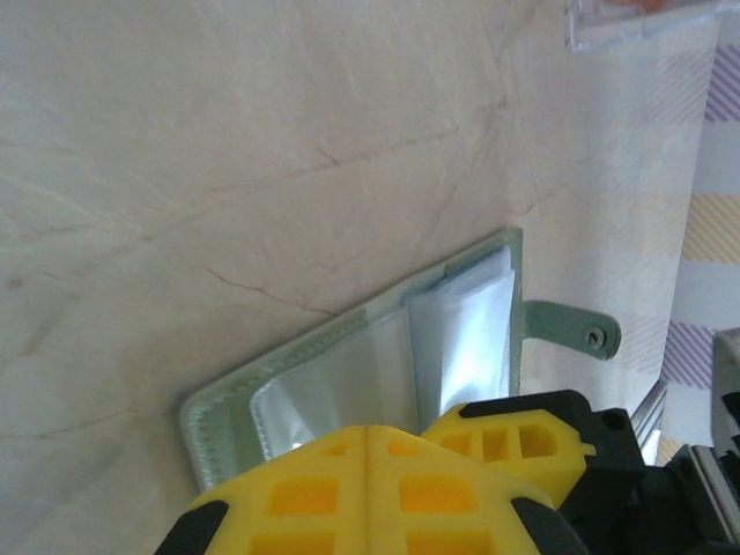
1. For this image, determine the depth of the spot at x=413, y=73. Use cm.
14 centimeters.
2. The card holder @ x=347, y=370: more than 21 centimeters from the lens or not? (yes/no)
No.
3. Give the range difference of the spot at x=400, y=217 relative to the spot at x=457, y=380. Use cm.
-3 centimeters.
